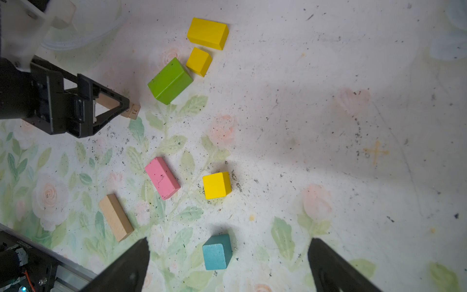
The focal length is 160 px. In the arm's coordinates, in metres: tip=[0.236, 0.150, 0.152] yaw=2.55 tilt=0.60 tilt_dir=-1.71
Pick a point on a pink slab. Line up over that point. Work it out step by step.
Pink slab: at (162, 177)
Where the gripper would land: (256, 199)
Error right in the image ≈ -0.145 m
Error up in the image ≈ 0.027 m
Image right, in the arm's axes = (cos(yaw), sin(yaw)) = (cos(2.55), sin(2.55)) = (-0.830, 0.558)
Image up, in the arm's axes = (-sin(yaw), cos(yaw)) = (-0.558, -0.830)
Move = error right × image right + error up × image up = -0.145 × (-0.830, 0.558) + 0.027 × (-0.558, -0.830) = (0.105, -0.103) m
Goal = tip + move = (0.236, 0.150) + (0.105, -0.103) = (0.341, 0.047) m
Distance to move = √(0.105² + (-0.103)²) = 0.147 m
Already lined up (within 0.02 m)? 0.147 ≥ 0.02, so no
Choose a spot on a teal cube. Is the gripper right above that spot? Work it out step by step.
Teal cube: at (217, 252)
Where the gripper would land: (256, 199)
Error right in the image ≈ -0.048 m
Error up in the image ≈ -0.060 m
Image right, in the arm's axes = (cos(yaw), sin(yaw)) = (cos(2.55), sin(2.55)) = (-0.830, 0.558)
Image up, in the arm's axes = (-sin(yaw), cos(yaw)) = (-0.558, -0.830)
Move = error right × image right + error up × image up = -0.048 × (-0.830, 0.558) + (-0.060) × (-0.558, -0.830) = (0.073, 0.023) m
Goal = tip + move = (0.236, 0.150) + (0.073, 0.023) = (0.309, 0.173) m
Distance to move = √(0.073² + 0.023²) = 0.077 m
Lined up (within 0.02 m)? 0.077 ≥ 0.02, so no
